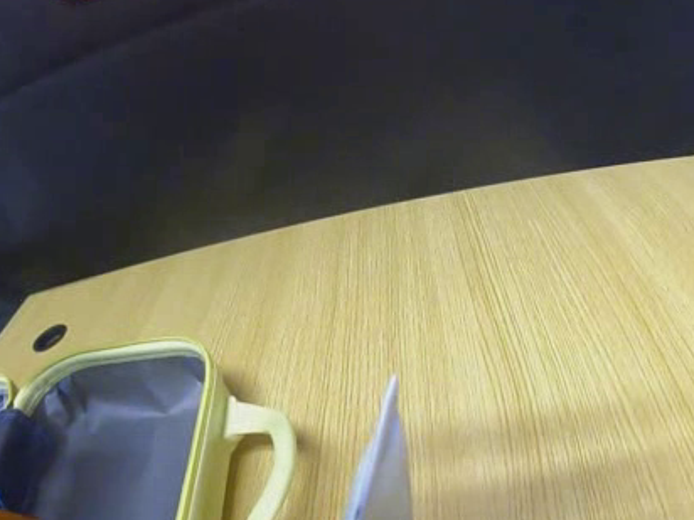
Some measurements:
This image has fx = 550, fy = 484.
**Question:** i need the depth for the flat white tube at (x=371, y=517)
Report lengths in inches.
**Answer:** Approximately 4.3 inches.

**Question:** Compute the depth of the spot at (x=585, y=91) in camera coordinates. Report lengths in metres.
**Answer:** Approximately 0.524 metres.

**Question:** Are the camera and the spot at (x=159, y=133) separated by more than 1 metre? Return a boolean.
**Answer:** False

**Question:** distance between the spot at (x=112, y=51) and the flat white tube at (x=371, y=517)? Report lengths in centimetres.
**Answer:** Approximately 55.1 centimetres.

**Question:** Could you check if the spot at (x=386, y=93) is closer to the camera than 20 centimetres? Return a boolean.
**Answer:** False

